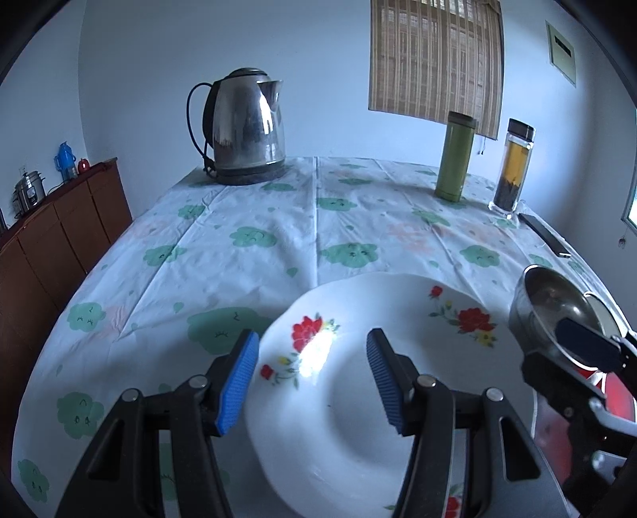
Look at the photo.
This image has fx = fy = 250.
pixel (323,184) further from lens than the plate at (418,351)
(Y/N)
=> Y.
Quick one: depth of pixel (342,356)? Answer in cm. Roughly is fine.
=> 15 cm.
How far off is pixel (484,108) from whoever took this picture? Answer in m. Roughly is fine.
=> 1.25 m.
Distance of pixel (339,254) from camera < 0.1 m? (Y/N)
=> N.
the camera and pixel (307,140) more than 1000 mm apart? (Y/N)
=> Y.
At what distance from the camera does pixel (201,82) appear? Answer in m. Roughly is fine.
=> 1.20 m.
